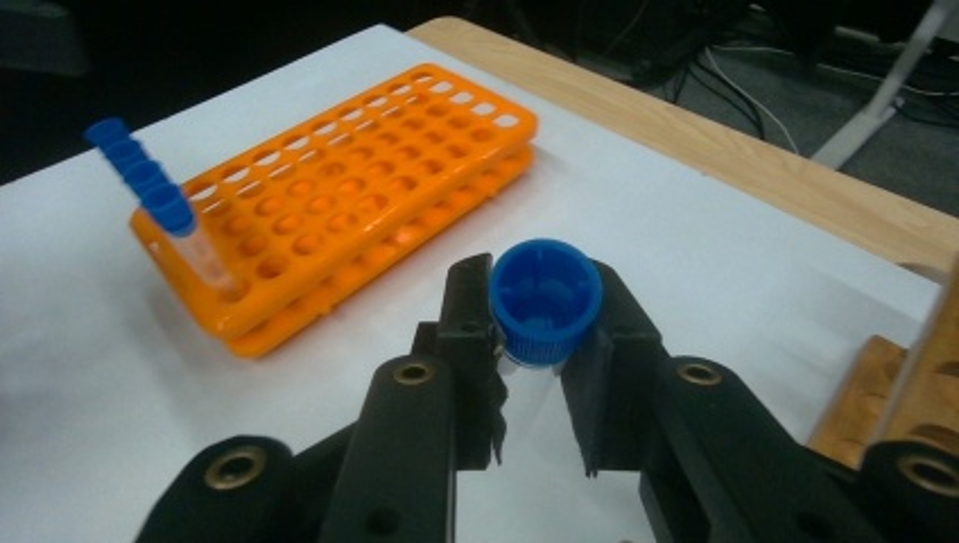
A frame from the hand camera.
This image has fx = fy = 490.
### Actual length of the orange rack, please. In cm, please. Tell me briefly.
Roughly 23.8 cm.

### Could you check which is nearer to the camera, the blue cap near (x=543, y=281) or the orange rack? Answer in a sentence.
That's the blue cap.

